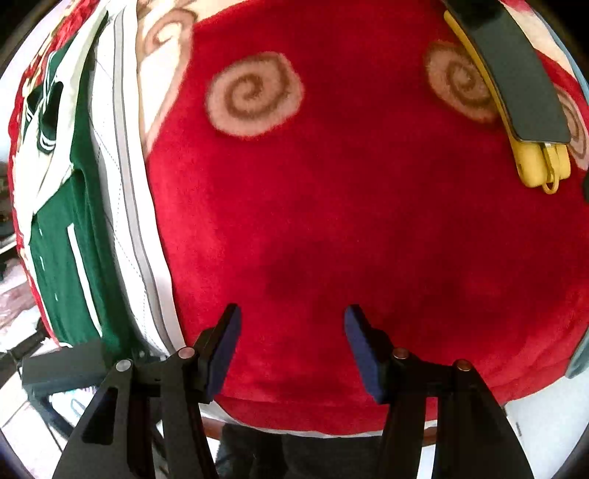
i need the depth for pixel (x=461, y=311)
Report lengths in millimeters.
129mm
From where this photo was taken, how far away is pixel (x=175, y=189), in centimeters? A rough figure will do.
15cm
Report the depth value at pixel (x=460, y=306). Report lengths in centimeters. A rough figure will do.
13cm
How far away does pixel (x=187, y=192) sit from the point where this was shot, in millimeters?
145mm
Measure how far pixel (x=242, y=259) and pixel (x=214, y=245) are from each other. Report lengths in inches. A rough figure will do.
1in
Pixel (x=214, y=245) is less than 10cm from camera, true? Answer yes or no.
no
